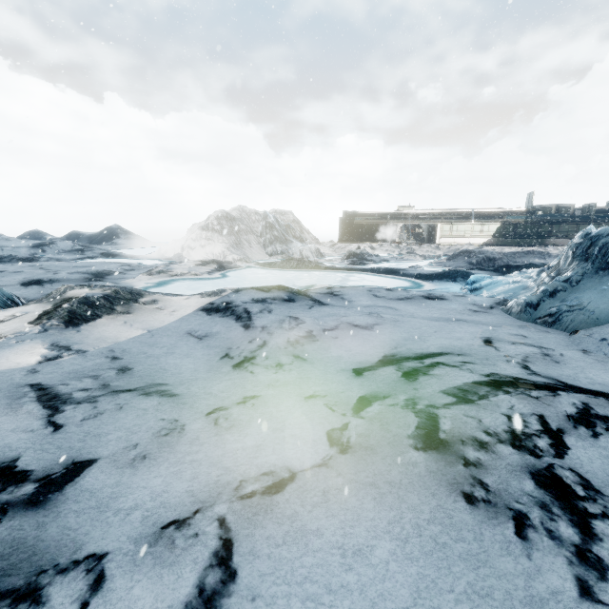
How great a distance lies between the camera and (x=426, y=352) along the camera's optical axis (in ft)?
25.3

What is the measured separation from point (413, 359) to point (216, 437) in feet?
15.4

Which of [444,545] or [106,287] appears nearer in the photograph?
[444,545]

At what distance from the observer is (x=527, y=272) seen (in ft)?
53.9

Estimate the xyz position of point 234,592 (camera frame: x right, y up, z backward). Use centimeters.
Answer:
(-59, -244, -259)

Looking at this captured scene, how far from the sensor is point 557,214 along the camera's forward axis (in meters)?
36.0

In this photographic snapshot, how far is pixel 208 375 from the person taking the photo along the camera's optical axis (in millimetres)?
6684

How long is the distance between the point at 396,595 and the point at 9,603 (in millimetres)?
3075

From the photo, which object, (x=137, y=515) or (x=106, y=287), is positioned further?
(x=106, y=287)

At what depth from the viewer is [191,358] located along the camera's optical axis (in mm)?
7688

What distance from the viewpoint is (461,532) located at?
3.05m

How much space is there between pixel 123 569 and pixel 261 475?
154 centimetres

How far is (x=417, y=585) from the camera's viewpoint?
265 centimetres

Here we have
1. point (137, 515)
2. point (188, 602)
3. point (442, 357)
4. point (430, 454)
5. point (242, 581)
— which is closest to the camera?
point (188, 602)

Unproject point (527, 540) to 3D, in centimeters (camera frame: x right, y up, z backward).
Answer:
(212, -225, -290)

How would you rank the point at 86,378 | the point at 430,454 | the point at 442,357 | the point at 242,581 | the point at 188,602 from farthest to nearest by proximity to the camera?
1. the point at 442,357
2. the point at 86,378
3. the point at 430,454
4. the point at 242,581
5. the point at 188,602

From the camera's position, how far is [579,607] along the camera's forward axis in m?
2.39

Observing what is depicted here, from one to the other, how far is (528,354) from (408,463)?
543 centimetres

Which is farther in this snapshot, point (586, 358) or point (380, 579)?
point (586, 358)

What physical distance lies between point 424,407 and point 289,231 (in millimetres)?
35649

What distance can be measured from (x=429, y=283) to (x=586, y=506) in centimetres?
1672

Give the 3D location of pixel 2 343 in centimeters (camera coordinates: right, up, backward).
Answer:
(-748, -98, -754)

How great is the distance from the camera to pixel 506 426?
422 cm
